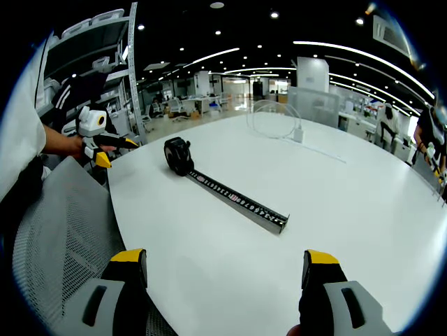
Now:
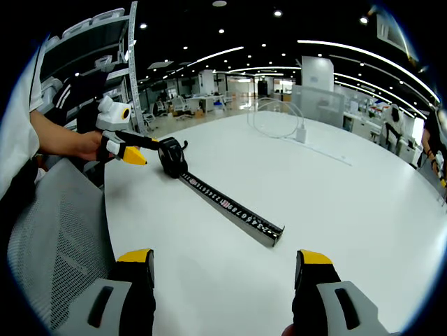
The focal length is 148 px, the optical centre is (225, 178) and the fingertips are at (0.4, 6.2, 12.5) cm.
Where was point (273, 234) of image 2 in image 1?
[279, 222]
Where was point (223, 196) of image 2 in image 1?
[231, 190]
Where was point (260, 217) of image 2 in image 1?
[266, 208]
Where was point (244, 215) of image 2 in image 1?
[252, 207]
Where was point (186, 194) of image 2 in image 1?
[195, 190]
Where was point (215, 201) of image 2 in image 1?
[224, 195]
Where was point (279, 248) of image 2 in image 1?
[285, 235]
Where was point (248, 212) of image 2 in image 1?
[256, 204]
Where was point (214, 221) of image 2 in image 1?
[222, 214]
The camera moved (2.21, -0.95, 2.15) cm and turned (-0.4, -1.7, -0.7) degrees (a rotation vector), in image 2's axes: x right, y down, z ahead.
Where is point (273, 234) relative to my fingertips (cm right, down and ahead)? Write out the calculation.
Same point in image 1: (279, 222)
Lens distortion: too large to triangulate
Depth ≈ 17.9 cm
Right of the camera ≈ 6.3 cm
Down from the camera ≈ 7.4 cm
Offset = (right, down, depth) − fingertips = (6.3, 7.4, 17.9) − (0.4, 6.2, 12.5) = (5.9, 1.2, 5.4) cm
Would the fingertips close on that exact spot? no
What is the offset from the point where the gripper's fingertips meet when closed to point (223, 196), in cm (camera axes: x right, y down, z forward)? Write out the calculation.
Same point in image 1: (231, 190)
Lens distortion: small
Corrected for the turn = (231, 190) rotated by (0.4, 1.7, 0.7) degrees = (235, 189)
Shift in x = 235 − 223 = 12 px
Pixels from centre = 235 − 225 = 10 px
Depth = (focal length × move right − pixels from centre × move ahead) ÷ shift = (148 × 2.21 − 10 × 2.15) ÷ 12 = (327.08 − 21.5) ÷ 12 = 305.58 ÷ 12 = 25.5 cm
Right of the camera = (x − centre x) × depth ÷ focal length = (223 − 225) × 25.5 ÷ 148 = -0.3 cm
Down from the camera = (y − centre y) × depth ÷ focal length = (196 − 178) × 25.5 ÷ 148 = 3.1 cm
Offset = (right, down, depth) − fingertips = (-0.3, 3.1, 25.5) − (0.4, 6.2, 12.5) = (-0.7, -3.1, 13.0) cm
Would the fingertips close on that exact spot? no
